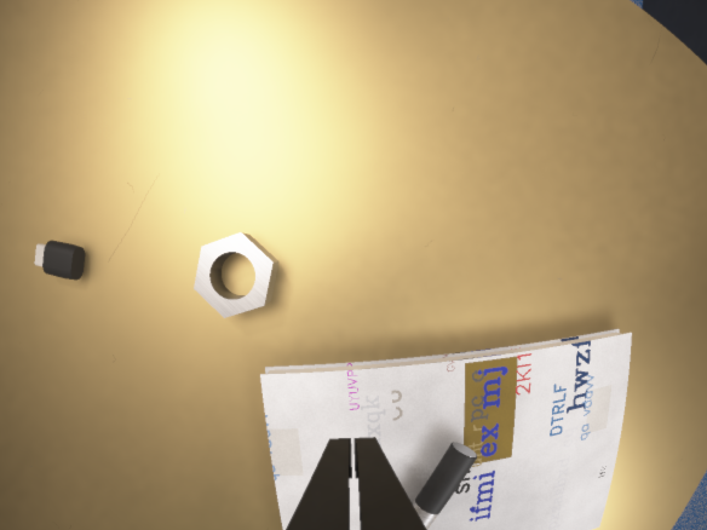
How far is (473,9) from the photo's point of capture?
17.6cm

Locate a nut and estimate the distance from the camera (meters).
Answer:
(214, 281), 0.165 meters

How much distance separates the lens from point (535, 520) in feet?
0.57

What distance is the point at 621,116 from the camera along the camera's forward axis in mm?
181

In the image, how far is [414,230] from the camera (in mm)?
179

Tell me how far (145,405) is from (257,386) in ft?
0.21

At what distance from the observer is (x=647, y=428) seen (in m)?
0.19

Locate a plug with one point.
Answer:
(61, 259)

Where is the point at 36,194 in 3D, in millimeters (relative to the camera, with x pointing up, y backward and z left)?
(41, -171, 180)

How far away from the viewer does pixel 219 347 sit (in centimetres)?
17.7

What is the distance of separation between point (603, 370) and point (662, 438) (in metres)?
0.10

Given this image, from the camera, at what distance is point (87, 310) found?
17.4 centimetres

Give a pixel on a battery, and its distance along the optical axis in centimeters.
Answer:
(443,482), 15.7 centimeters

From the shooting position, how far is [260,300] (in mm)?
160

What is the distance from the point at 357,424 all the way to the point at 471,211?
0.11m

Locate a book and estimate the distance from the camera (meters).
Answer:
[476,403], 0.170 meters

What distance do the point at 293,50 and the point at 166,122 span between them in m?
0.07

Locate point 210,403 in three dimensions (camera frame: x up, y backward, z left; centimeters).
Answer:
(-6.9, -17.8, 7.1)
